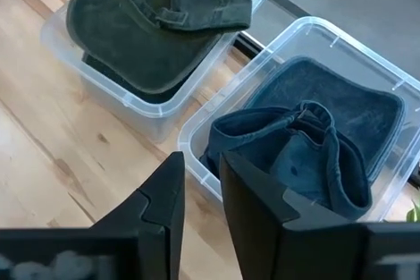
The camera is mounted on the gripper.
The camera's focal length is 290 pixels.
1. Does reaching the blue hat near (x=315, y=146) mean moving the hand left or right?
That's right.
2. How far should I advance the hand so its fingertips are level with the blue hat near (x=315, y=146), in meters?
That'd be 0.189 meters.
